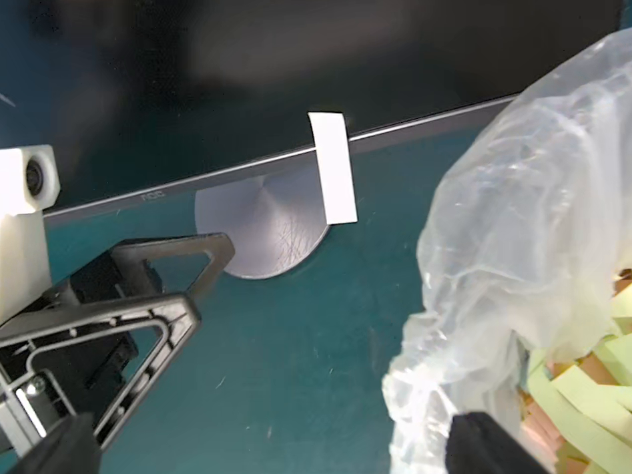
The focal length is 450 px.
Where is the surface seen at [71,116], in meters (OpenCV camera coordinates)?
(-0.162, -0.074, 0.273)

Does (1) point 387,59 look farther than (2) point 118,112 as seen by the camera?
No

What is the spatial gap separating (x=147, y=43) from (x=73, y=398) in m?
0.166

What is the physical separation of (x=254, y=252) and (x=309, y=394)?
15.5 centimetres

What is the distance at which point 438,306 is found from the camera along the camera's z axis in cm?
16.6

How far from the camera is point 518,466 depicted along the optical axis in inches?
3.17

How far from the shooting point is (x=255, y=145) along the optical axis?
296 millimetres

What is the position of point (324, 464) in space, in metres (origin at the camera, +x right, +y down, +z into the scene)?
(0.004, 0.195, 0.439)

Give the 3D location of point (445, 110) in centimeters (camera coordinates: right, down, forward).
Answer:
(7.4, -7.0, 27.0)

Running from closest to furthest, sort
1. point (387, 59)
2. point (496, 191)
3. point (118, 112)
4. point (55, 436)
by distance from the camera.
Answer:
point (55, 436), point (496, 191), point (387, 59), point (118, 112)

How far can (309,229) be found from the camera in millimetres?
498

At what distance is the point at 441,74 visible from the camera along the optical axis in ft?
0.806

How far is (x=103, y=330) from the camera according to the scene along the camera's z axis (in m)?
0.186

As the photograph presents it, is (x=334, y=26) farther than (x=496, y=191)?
Yes

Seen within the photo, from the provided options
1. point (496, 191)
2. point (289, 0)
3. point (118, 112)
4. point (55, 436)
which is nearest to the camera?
point (55, 436)

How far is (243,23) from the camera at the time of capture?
215 millimetres

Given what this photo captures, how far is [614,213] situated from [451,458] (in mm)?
145

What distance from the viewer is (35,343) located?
7.02 inches

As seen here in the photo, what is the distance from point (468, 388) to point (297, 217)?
0.357 meters

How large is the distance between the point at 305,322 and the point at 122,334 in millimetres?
284

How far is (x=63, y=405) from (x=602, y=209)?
0.236m

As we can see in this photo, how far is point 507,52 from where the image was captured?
23.5 cm

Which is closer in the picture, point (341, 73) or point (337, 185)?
point (341, 73)
